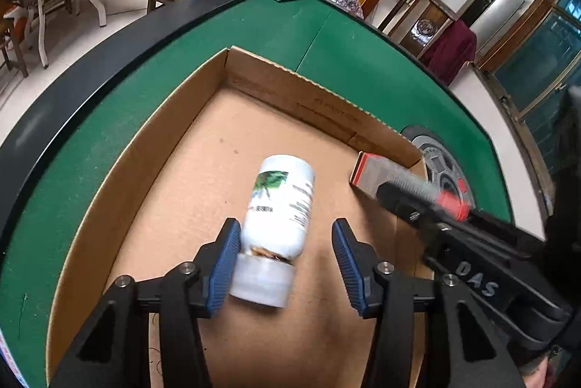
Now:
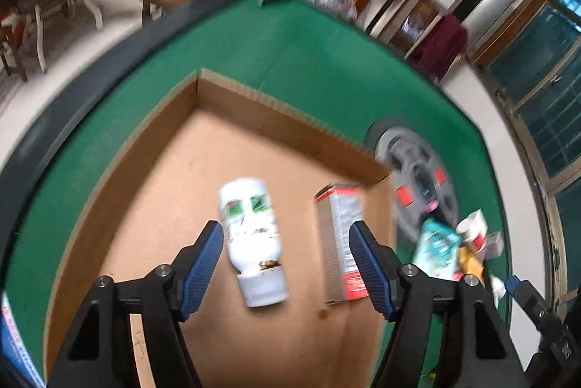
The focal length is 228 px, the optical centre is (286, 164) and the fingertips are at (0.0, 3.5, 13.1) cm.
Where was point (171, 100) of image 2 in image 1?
[199, 75]
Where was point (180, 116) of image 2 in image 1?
[207, 94]
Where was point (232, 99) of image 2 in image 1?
[265, 73]
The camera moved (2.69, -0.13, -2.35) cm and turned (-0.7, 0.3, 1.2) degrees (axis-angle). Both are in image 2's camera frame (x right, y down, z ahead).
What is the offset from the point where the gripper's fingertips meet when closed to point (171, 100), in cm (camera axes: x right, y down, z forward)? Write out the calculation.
In image 1: (199, 75)
Lens distortion: too large to triangulate
Estimated depth ≈ 14.7 cm
Right of the camera ≈ -8.5 cm
Down from the camera ≈ -4.7 cm
From the fingertips = (right, down, depth) - fingertips = (-8.5, -4.7, 14.7) - (0.0, 3.5, 13.1) = (-8.5, -8.2, 1.6) cm
Between the fingers? no
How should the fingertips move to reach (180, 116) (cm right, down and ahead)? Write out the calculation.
In image 1: (207, 94)
Lens distortion: too large to triangulate
Estimated depth ≈ 17.4 cm
Right of the camera ≈ -8.9 cm
Down from the camera ≈ -4.1 cm
From the fingertips = (right, down, depth) - fingertips = (-8.9, -4.1, 17.4) - (0.0, 3.5, 13.1) = (-8.9, -7.6, 4.3) cm
Between the fingers? no
